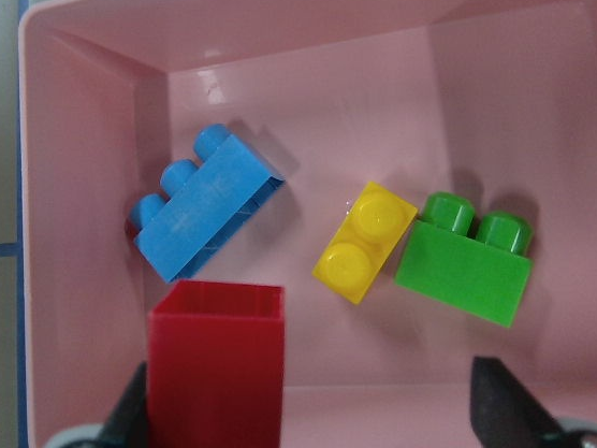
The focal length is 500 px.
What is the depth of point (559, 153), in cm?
28.5
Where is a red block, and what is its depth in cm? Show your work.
Position in the image: (214, 362)
Edge pixels: (147, 364), (284, 364)
Size in the image = 284 - 147 = 137 px
Physical size ≈ 3.2 cm
Depth = focal length * physical size / size in the image = 500 * 3.2 / 137 = 11.7 cm
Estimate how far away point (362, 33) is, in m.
0.309
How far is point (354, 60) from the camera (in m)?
0.316
